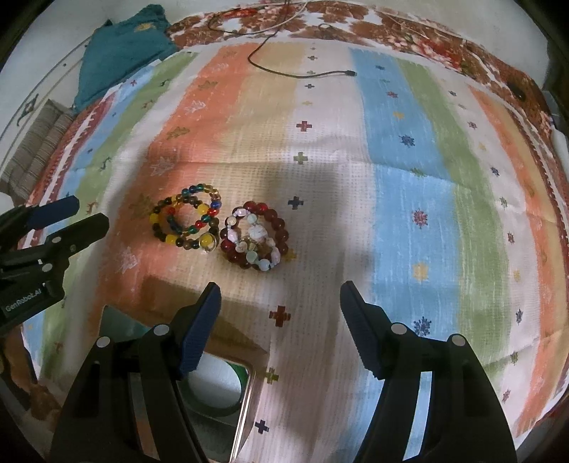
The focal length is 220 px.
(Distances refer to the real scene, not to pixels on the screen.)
**Question:** I'd like to know the distance between the spot at (404,316) and the spot at (223,250). A rough figure will do. Tell me briefly.
**Answer:** Estimated: 7 inches.

**Question:** Say which is more distant from the camera: the spot at (247,275) or the spot at (160,155). Tell me briefly.
**Answer:** The spot at (160,155) sits farther back.

**Question:** I'd like the distance from the camera to the spot at (141,290). A rough figure will do. Tell me briefly.
**Answer:** It's about 8 inches away.

**Question:** Camera-to-spot at (404,316) range? A rough figure will do. Tell me briefly.
**Answer:** Close to 7 inches.

